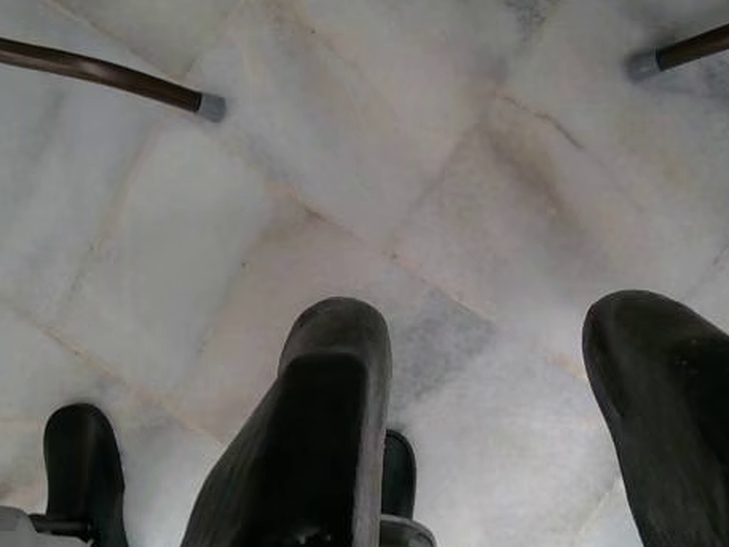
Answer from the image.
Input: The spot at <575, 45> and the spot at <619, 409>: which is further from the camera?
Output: the spot at <575, 45>
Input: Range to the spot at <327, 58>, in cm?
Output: roughly 68.4cm
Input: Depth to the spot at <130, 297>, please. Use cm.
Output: roughly 67.8cm
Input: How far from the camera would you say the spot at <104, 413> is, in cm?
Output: roughly 67.0cm
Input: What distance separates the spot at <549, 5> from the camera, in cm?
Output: roughly 67.2cm
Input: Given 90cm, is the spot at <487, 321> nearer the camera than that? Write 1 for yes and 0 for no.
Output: 1
